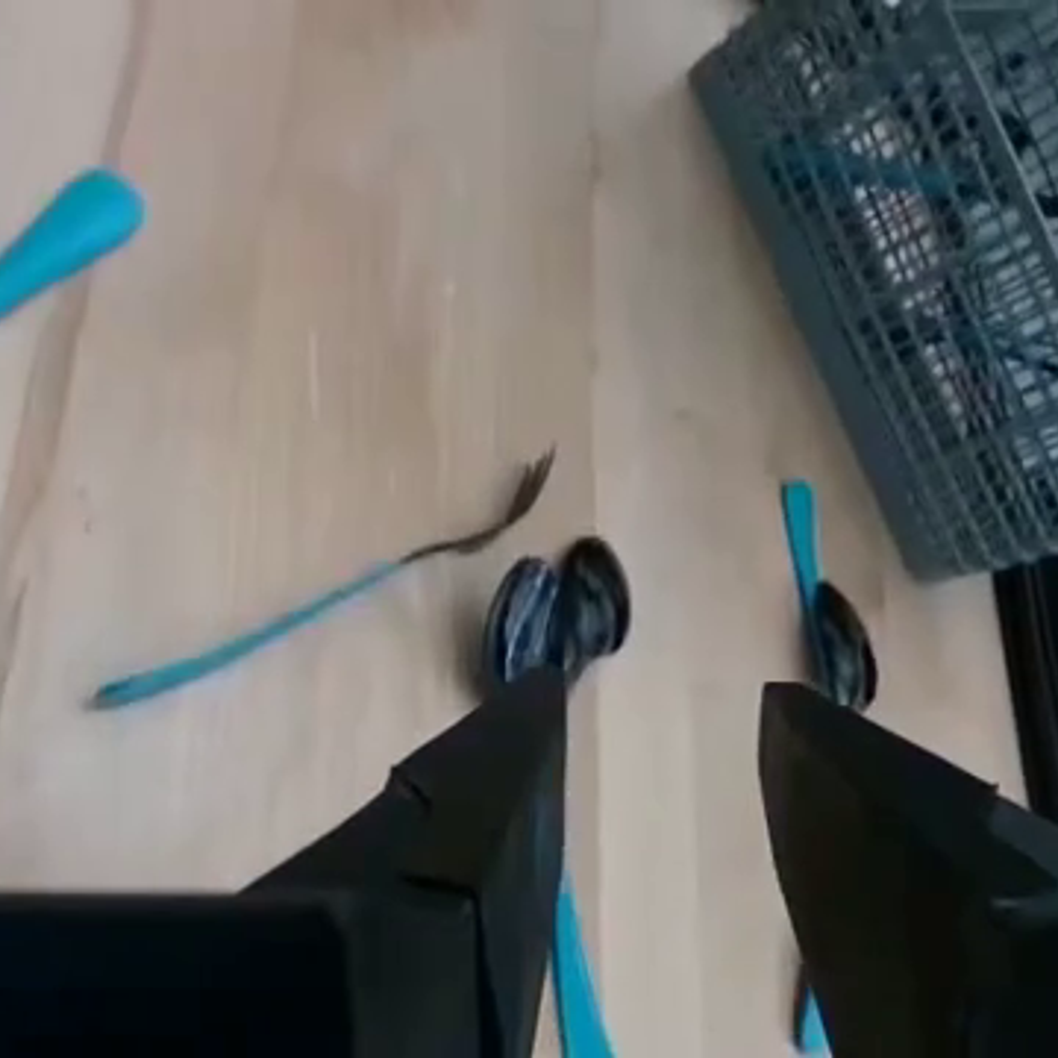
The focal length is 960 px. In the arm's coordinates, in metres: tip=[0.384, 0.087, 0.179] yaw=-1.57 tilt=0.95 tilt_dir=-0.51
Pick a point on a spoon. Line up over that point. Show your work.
Spoon: at (83, 224)
Going straight down, the gripper lands at: (216, 851)
Offset right in the image: about -0.069 m
Offset up in the image: about 0.168 m
Image right, in the arm's axes = (cos(yaw), sin(yaw)) = (cos(-1.57), sin(-1.57)) = (0.001, -1.000)
Image up, in the arm's axes = (-sin(yaw), cos(yaw)) = (1.000, 0.001)
Move = offset right * image right + offset up * image up = -0.069 * (0.001, -1.000) + 0.168 * (1.000, 0.001) = (0.168, 0.069) m
New position = tip + move = (0.384, 0.087) + (0.168, 0.069) = (0.552, 0.156) m
Length of the move = sqrt(0.168^2 + 0.069^2) = 0.182 m
Lined up before moving (within 0.02 m)? 0.182 >= 0.02, so no
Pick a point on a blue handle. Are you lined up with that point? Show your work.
Blue handle: at (148, 686)
Going straight down, the gripper lands at: (216, 851)
Offset right in the image: about -0.026 m
Offset up in the image: about 0.039 m
Image right, in the arm's axes = (cos(yaw), sin(yaw)) = (cos(-1.57), sin(-1.57)) = (0.001, -1.000)
Image up, in the arm's axes = (-sin(yaw), cos(yaw)) = (1.000, 0.001)
Move = offset right * image right + offset up * image up = -0.026 * (0.001, -1.000) + 0.039 * (1.000, 0.001) = (0.039, 0.026) m
New position = tip + move = (0.384, 0.087) + (0.039, 0.026) = (0.423, 0.113) m
Length of the move = sqrt(0.039^2 + 0.026^2) = 0.047 m
Lined up (within 0.02 m)? 0.047 >= 0.02, so no
